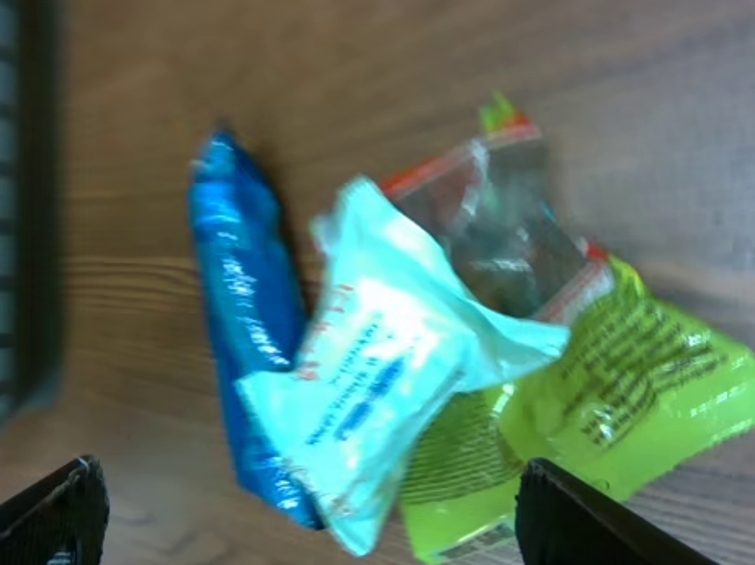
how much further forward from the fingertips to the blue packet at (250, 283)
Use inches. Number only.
6.1
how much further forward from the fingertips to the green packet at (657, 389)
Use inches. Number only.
3.0
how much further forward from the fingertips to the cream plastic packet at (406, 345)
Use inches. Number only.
2.9
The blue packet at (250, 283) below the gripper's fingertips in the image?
no
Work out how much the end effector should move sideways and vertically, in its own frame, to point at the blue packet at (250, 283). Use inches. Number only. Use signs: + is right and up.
(-1.1, -1.1)
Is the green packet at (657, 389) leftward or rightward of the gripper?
right
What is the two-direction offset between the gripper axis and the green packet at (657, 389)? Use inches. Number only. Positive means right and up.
(4.6, -1.2)
